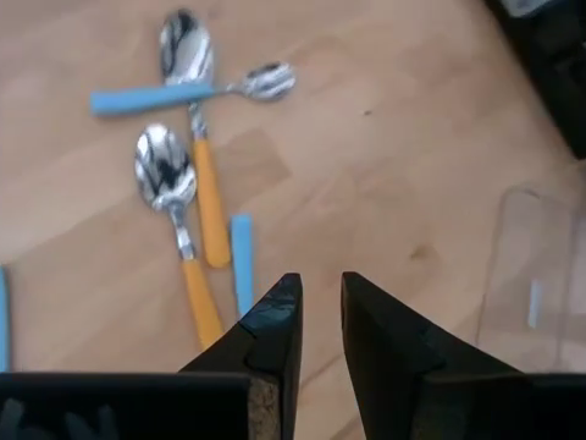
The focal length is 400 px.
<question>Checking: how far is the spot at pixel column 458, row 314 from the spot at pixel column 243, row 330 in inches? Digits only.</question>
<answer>12.9</answer>
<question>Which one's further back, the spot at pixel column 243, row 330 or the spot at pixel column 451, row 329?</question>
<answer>spot at pixel column 451, row 329</answer>
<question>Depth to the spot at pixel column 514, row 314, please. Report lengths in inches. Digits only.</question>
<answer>14.6</answer>
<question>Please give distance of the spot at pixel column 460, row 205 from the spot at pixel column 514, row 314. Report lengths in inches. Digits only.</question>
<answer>4.5</answer>
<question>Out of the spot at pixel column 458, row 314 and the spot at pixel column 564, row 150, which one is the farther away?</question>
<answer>spot at pixel column 564, row 150</answer>
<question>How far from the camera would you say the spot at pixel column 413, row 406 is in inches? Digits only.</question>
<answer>2.3</answer>
